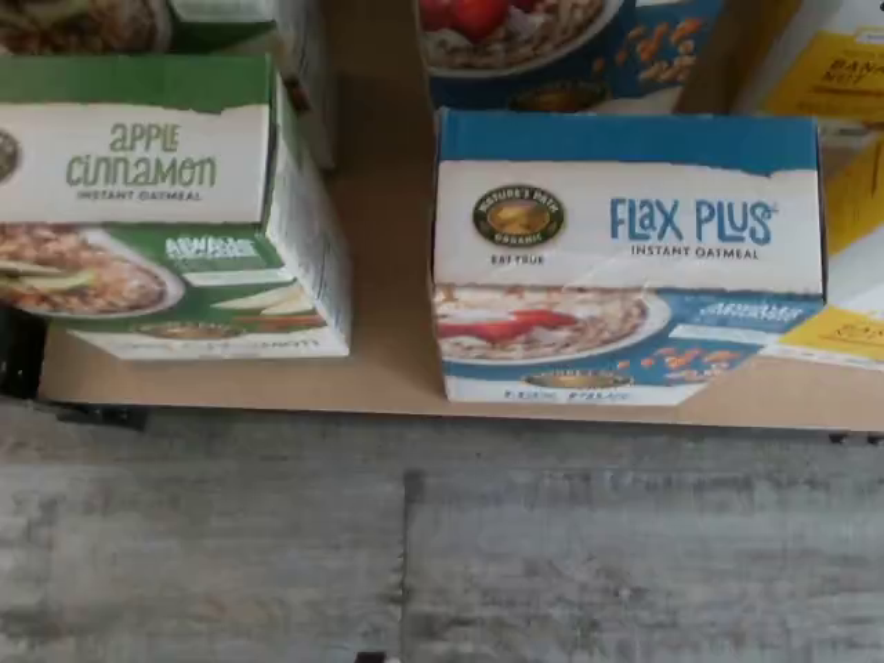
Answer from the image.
Measured against the green-fronted carton at pixel (x=170, y=231), does the round green logo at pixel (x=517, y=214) sit left or right in the frame?
A. right
B. left
=> A. right
From this view, does the round green logo appear narrower than 0.04 m?
A. No
B. Yes
=> B. Yes
In the wrist camera image, does the tan board at pixel (x=381, y=185) need to be moved right or left to be at the green-fronted carton at pixel (x=170, y=231)?
A. right
B. left
=> B. left
If someone dragged the green-fronted carton at pixel (x=170, y=231) to the tan board at pixel (x=381, y=185), would that drag bring the object closer to the camera or farther from it?
A. closer
B. farther
=> B. farther
With respect to the camera, is the tan board at pixel (x=381, y=185) moved farther or closer when it's brought to the round green logo?
A. farther
B. closer
=> B. closer
